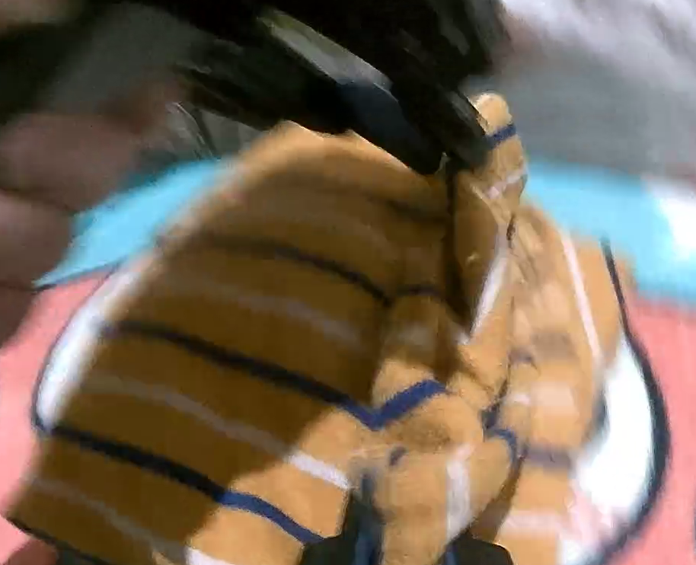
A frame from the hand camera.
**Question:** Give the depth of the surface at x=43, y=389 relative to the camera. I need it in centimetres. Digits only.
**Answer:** 24

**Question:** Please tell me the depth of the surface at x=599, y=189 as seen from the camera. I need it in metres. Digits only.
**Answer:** 0.29

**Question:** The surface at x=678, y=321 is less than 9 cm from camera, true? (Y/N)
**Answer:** N

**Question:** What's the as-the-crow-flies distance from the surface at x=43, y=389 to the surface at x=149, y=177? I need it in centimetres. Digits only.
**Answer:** 26

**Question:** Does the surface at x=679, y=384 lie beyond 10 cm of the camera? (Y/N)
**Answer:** Y

